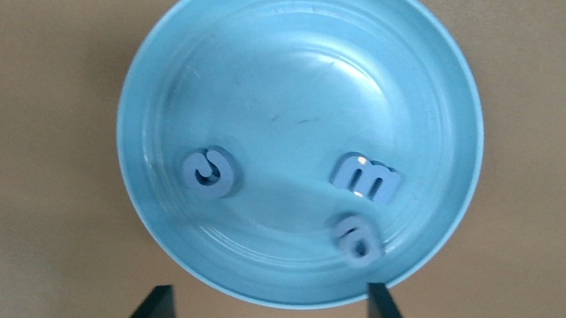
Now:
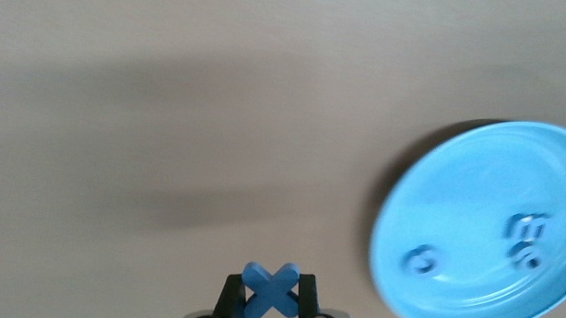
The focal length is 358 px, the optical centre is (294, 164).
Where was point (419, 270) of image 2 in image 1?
[202, 178]
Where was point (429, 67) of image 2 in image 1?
out of view
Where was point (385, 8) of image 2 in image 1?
out of view
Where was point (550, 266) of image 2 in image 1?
[380, 248]
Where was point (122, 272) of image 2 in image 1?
out of view
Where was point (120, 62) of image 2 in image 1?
out of view
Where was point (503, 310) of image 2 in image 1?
[301, 283]
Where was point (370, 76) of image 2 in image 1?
out of view
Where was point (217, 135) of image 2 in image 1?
out of view
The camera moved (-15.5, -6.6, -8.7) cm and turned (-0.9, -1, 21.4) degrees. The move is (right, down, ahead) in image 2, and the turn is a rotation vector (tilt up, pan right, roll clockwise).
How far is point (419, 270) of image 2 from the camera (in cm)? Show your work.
In image 1: (202, 178)
Lens distortion: small
Without the rotation = (202, 178) rotated by (0.9, 1, -21.4) degrees = (219, 204)
Disparity in x = 219 − 419 = -200 px
Pixels from centre = 219 − 294 = -75 px
Depth = (focal length × move right − pixels from centre × move ahead) / disparity = (358 × (-15.5) − (-75) × (-8.7)) / (-200) = (-5549 − 652.5) / (-200) = -6201.5 / (-200) = 31.0 cm
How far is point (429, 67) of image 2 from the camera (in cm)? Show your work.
In image 1: out of view, so can't triangulate
Depth ≈ 25.9 cm
